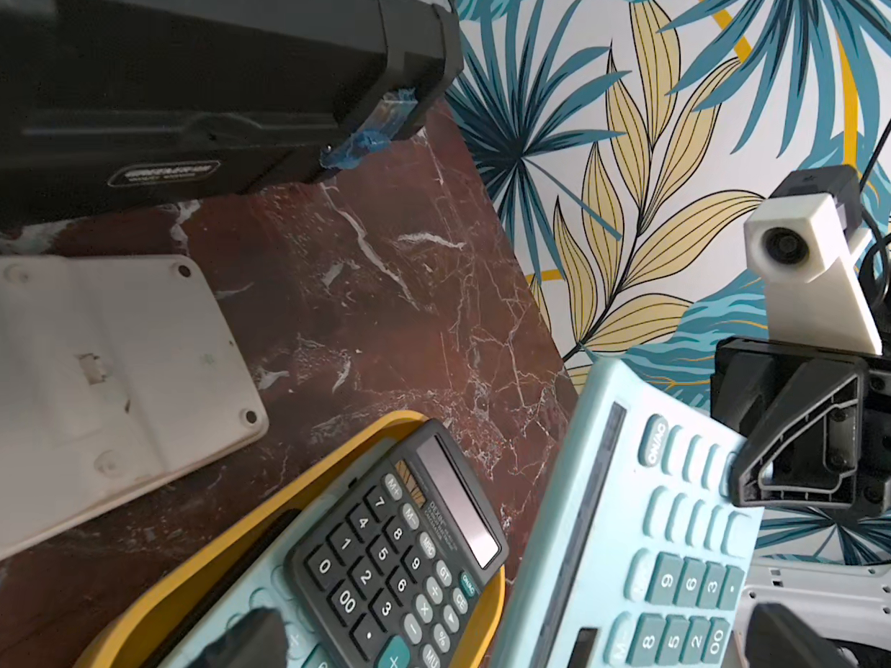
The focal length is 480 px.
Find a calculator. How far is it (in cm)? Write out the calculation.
Pixel: (394, 563)
Endpoints: (326, 663), (492, 510)
Apparent size = √((492 − 326)² + (663 − 510)²) = 226 px
Actual size ≈ 14.9 cm
Distance from the camera = focal length × actual size ÷ apparent size = 480 × 14.9 ÷ 226 = 31.6 cm
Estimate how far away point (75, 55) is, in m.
0.16
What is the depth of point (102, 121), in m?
0.19
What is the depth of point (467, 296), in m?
0.58
